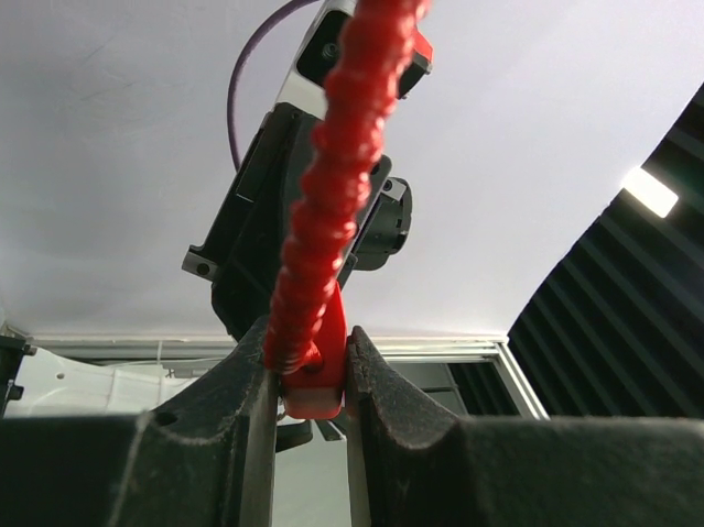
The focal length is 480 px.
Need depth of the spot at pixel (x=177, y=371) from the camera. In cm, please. 82.0 cm
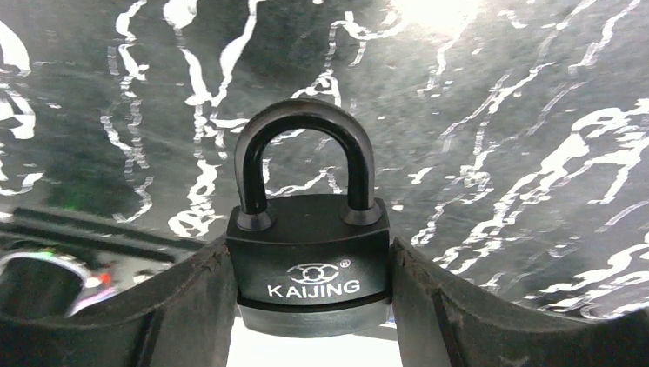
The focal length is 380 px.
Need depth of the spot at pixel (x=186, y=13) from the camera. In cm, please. 16.2 cm
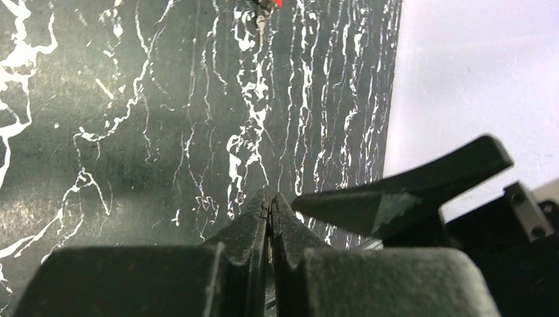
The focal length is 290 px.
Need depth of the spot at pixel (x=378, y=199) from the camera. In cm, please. 17.5 cm
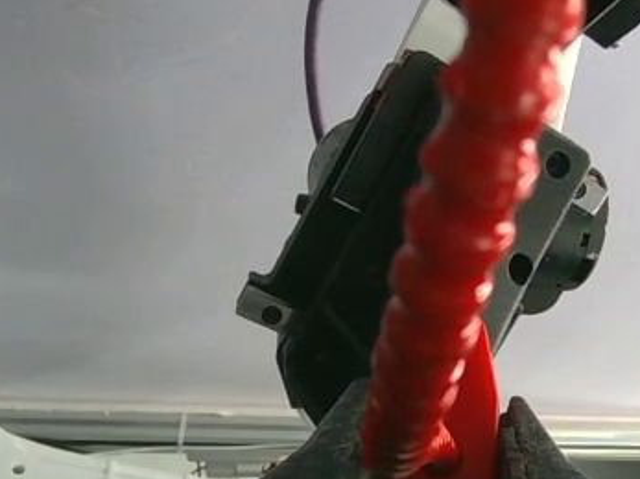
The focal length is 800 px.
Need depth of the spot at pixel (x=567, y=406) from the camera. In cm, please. 89.3 cm
